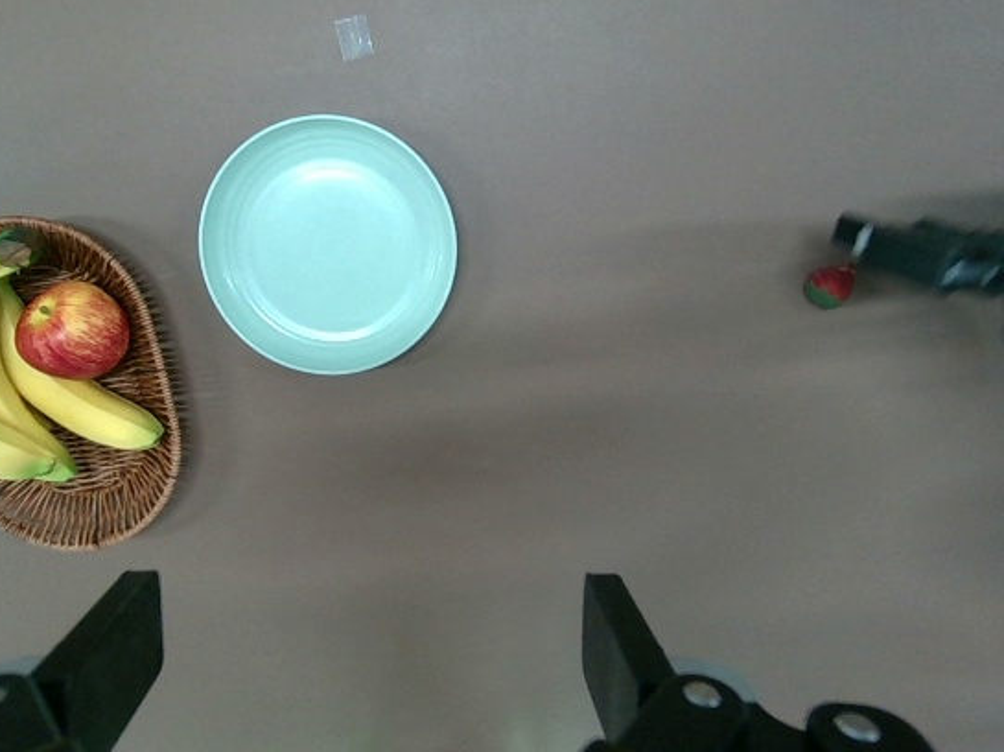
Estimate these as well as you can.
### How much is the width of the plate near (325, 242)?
Just about 19.9 cm.

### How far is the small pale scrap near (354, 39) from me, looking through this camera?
It's about 53.5 cm away.

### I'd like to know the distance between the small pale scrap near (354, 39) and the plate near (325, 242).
Approximately 15.4 cm.

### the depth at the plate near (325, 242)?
Roughly 56.1 cm.

